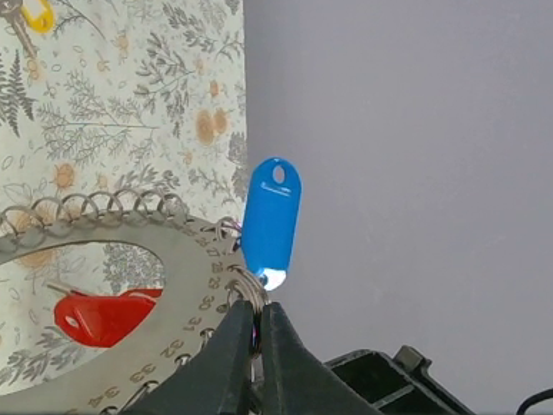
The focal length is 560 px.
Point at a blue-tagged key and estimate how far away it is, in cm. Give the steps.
Pixel: (275, 189)
Opposite edges: (260, 277), (280, 160)
Size in the image = √((280 − 260)² + (277 − 160)²) = 119 px
Physical size ≈ 4.1 cm
Depth = focal length × physical size / size in the image = 560 × 4.1 / 119 = 19.3 cm
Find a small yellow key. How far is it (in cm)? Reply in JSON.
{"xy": [37, 12], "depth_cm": 40.1}
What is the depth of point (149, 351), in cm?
15.7
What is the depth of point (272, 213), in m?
0.187
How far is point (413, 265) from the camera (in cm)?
74.6
